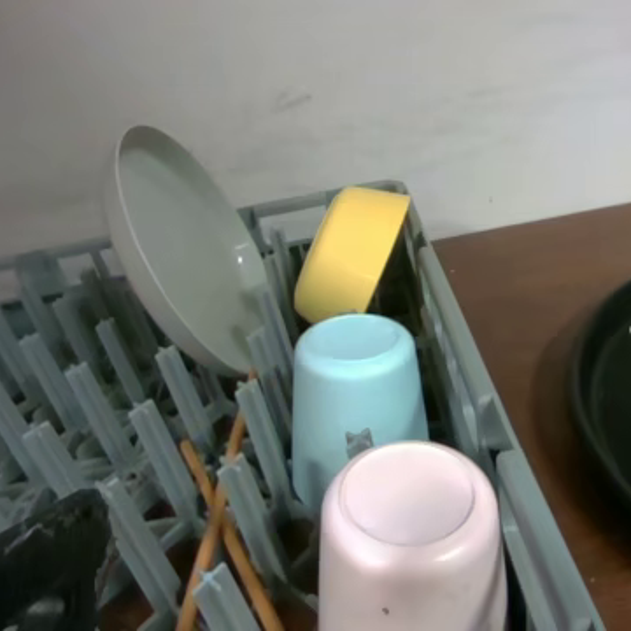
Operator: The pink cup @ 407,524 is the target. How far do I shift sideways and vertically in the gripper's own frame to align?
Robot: To center the pink cup @ 407,524 on the tool axis, the gripper moves 0.01 m to the right and 0.06 m down.
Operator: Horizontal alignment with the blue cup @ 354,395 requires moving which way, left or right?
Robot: Pretty sure it's left.
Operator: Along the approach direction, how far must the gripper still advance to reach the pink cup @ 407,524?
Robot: That'd be 0.06 m.
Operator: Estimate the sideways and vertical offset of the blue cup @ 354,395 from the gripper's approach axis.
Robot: Go 0.01 m to the left and 0.07 m down.
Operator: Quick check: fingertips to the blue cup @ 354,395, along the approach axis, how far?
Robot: The blue cup @ 354,395: 0.14 m.
